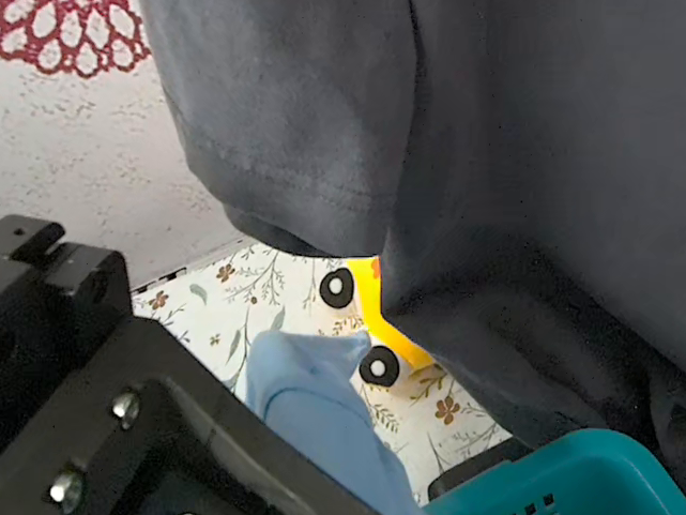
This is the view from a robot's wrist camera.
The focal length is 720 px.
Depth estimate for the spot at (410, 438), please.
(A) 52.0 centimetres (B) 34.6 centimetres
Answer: A
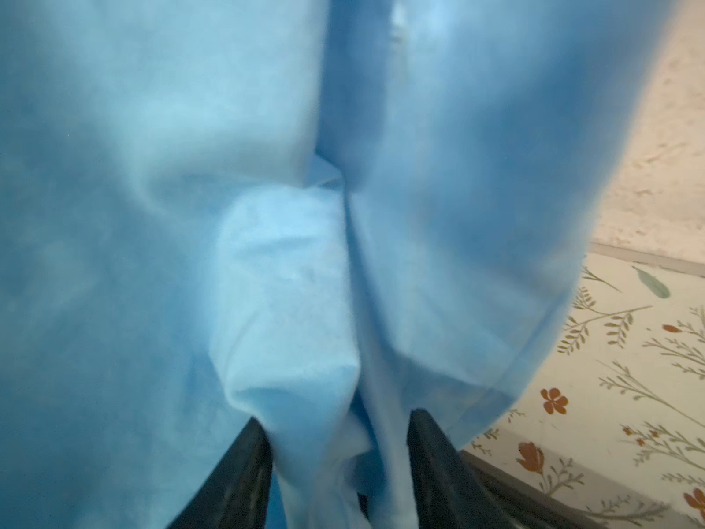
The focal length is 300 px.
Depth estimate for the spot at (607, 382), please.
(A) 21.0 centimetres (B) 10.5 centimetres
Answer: A
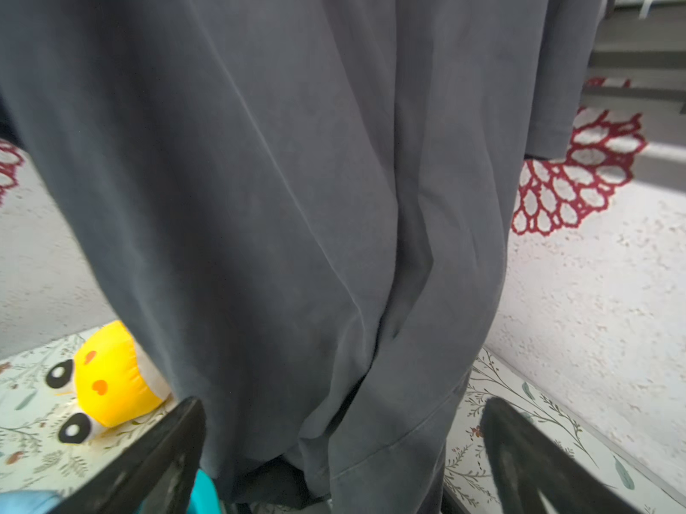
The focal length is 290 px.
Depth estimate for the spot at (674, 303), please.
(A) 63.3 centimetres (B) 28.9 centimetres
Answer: B
